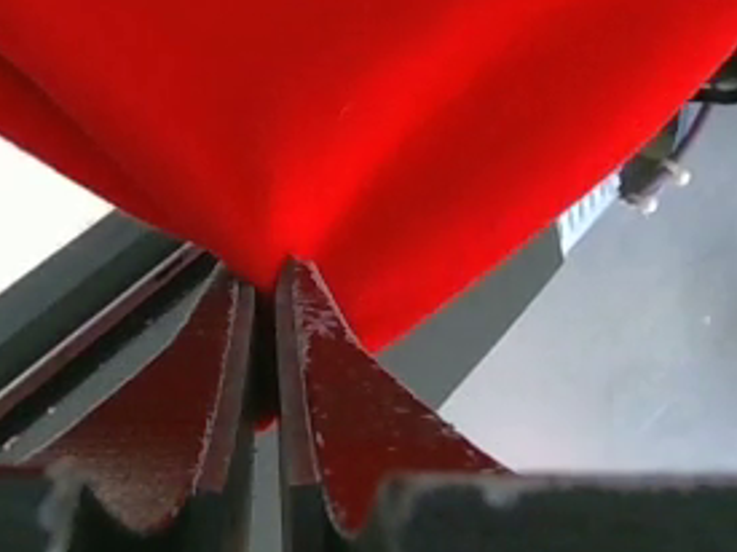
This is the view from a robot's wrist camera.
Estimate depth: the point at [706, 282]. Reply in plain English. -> Around 66 cm.
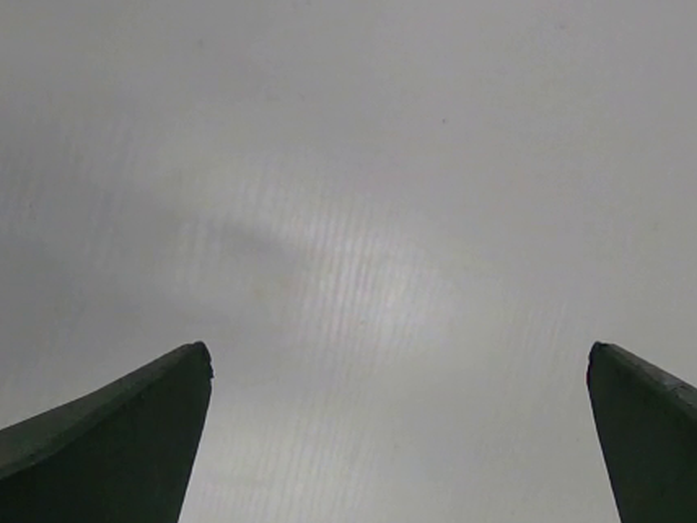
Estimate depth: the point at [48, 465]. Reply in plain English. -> Around 9 cm.
